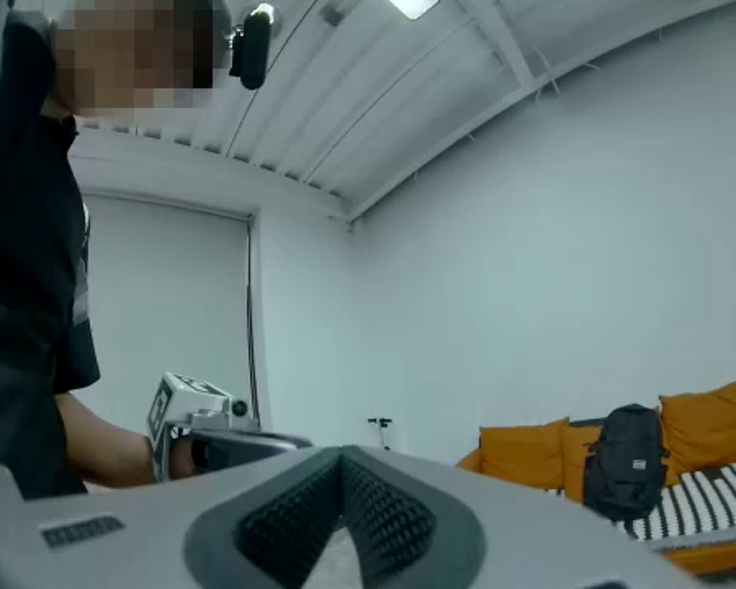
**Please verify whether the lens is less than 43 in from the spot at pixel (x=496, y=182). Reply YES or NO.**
NO

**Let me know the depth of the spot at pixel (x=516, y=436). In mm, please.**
1125

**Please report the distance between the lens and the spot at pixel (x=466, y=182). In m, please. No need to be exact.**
1.80

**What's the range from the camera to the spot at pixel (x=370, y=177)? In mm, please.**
2260

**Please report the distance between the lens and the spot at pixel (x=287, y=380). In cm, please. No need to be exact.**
151

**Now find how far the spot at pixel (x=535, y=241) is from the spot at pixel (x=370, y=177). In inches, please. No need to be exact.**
60

